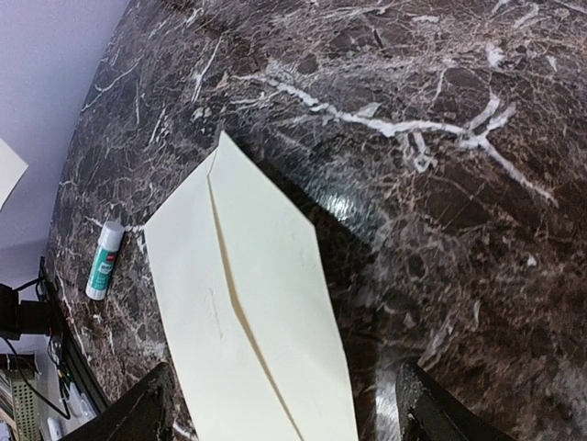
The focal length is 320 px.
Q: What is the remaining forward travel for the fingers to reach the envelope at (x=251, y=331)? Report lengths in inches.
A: 2.7 inches
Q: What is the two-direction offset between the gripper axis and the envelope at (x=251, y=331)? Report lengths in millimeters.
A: 20 millimeters to the left and 46 millimeters down
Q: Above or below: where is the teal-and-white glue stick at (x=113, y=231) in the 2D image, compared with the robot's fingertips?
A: above
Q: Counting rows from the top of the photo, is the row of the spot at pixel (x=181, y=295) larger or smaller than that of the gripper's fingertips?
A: smaller
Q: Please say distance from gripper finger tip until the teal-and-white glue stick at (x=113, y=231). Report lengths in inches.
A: 10.3 inches
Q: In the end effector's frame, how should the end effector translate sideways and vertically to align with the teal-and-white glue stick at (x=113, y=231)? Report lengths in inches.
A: 6.9 inches to the left and 1.8 inches down
